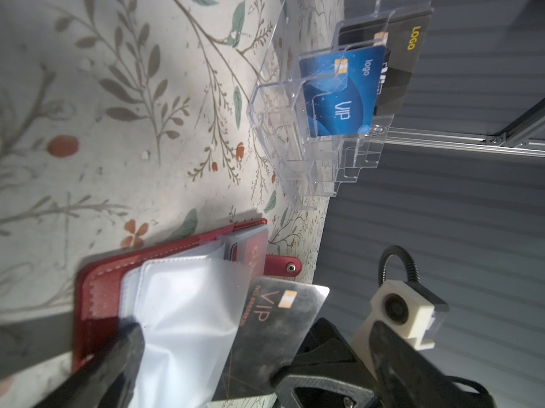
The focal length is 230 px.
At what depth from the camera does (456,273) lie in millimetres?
699

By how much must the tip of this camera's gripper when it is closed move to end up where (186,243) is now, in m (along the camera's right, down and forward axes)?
(-0.034, -0.032, 0.013)

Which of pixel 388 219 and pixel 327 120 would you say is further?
pixel 388 219

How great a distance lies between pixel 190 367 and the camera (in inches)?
4.46

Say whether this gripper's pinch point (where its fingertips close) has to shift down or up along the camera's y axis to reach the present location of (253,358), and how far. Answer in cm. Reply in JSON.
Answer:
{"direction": "down", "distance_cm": 3.2}

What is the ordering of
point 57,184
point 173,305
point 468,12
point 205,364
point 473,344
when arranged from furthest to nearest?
1. point 473,344
2. point 468,12
3. point 205,364
4. point 173,305
5. point 57,184

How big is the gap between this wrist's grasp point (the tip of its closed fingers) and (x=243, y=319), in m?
0.029

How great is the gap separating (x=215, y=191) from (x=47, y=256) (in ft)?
0.275

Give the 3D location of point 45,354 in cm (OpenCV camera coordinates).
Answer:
(-6.9, 4.3, 6.4)

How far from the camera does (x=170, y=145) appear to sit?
0.318ft

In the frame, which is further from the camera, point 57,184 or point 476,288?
point 476,288

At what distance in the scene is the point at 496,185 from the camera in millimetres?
712

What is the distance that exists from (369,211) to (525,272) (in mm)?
400

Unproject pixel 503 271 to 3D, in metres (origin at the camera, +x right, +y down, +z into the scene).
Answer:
(0.624, 0.172, 0.672)

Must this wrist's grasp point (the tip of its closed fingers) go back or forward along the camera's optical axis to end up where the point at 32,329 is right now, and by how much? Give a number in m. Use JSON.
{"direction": "back", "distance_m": 0.035}

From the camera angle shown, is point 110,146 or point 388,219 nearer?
point 110,146

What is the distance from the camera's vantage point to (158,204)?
0.317ft

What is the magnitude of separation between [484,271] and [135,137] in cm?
89.6

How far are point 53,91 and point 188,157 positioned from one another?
5.6 centimetres

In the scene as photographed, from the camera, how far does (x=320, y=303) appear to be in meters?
0.122

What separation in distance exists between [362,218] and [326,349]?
2.195 feet

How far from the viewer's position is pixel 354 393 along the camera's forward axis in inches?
6.26

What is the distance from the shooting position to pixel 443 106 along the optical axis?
2.122 feet

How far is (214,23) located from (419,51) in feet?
0.471

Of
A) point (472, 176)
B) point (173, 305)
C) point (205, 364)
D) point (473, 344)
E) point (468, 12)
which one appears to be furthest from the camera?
point (472, 176)

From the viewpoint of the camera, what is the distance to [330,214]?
823 mm

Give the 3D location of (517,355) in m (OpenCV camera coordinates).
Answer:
(0.623, 0.364, 0.636)
